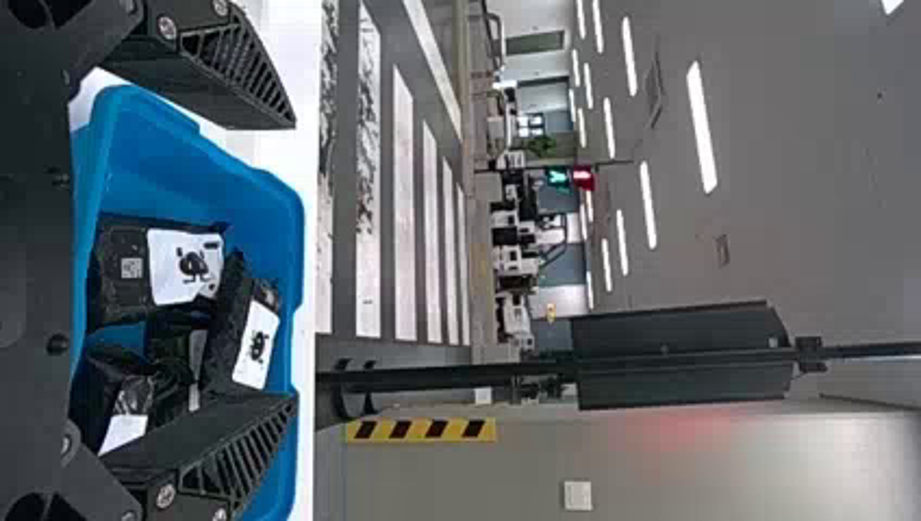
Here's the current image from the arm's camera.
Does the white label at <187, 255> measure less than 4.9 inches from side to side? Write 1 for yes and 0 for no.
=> 1
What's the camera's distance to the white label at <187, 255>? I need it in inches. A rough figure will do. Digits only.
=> 14
